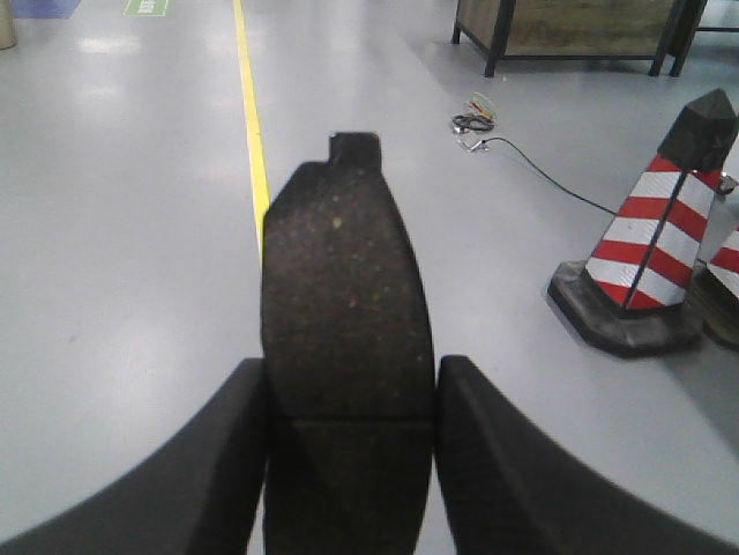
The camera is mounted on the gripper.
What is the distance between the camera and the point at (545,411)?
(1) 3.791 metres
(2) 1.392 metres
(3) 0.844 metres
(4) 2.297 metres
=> (2)
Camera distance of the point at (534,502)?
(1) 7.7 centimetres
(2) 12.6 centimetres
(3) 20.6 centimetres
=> (1)
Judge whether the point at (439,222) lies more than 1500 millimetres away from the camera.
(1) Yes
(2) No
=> (1)
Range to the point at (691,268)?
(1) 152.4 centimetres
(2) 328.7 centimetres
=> (1)
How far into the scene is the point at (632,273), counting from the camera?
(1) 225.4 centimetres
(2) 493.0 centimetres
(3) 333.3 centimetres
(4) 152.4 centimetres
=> (4)
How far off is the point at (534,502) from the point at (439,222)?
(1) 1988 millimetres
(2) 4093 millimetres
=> (1)
